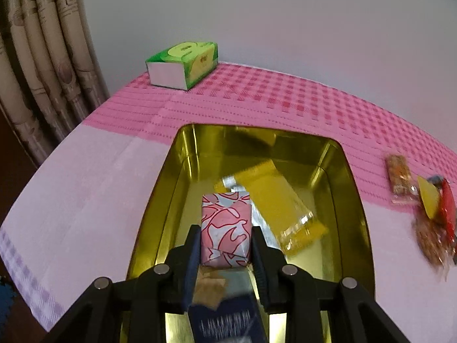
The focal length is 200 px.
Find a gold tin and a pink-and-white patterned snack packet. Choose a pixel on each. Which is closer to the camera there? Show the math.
Gold tin: at (353, 200), depth ≈ 15.5 cm
Pink-and-white patterned snack packet: at (226, 229), depth ≈ 11.0 cm
Compare the depths: 11.0 < 15.5
Answer: pink-and-white patterned snack packet
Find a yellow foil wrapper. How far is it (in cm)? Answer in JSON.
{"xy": [281, 203], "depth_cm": 17.6}
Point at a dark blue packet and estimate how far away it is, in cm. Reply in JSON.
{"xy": [232, 331], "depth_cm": 11.4}
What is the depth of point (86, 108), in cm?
63.5
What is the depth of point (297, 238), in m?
0.159
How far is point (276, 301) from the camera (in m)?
0.062
